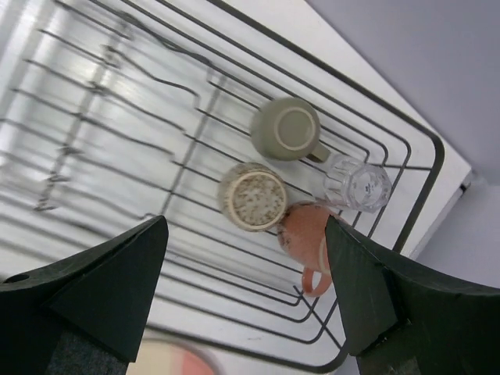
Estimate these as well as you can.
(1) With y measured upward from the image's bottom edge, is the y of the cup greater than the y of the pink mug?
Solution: yes
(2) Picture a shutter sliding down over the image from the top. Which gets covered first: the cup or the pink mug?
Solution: the cup
